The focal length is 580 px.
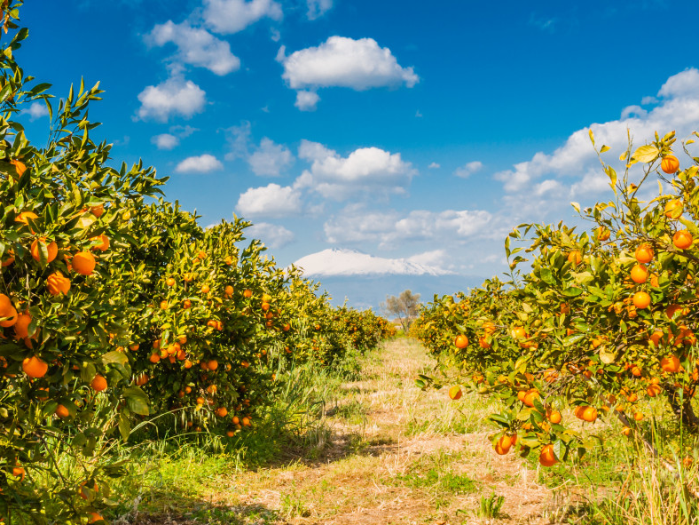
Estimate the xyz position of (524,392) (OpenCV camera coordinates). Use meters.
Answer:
(0.90, 0.68, 3.08)

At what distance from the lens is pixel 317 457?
6.71m

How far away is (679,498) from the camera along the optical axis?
3.30m

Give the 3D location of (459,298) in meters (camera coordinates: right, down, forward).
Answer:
(1.99, 0.67, 10.93)

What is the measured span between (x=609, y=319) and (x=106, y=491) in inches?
102

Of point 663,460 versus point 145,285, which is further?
point 145,285

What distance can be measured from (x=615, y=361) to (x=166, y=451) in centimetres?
437

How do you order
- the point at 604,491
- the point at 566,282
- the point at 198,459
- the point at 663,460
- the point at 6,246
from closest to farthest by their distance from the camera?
the point at 6,246, the point at 566,282, the point at 663,460, the point at 604,491, the point at 198,459

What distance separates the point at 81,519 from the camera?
196cm

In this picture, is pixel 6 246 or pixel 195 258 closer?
pixel 6 246

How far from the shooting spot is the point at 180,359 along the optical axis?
5450 mm

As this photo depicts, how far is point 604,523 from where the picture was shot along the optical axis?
13.1ft

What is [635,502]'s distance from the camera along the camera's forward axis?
353cm

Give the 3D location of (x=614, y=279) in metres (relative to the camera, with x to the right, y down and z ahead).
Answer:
(1.31, 0.09, 3.05)

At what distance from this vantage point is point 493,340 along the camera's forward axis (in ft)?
13.4

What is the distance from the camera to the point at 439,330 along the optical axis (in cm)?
1206

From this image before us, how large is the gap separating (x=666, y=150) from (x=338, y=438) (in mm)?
5609

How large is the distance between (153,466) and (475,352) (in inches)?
130

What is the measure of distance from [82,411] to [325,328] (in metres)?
11.3

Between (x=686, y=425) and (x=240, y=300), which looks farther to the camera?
(x=240, y=300)

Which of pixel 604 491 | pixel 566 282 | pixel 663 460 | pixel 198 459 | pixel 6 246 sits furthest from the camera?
pixel 198 459

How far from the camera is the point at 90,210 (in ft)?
5.78

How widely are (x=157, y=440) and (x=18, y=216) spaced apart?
473cm
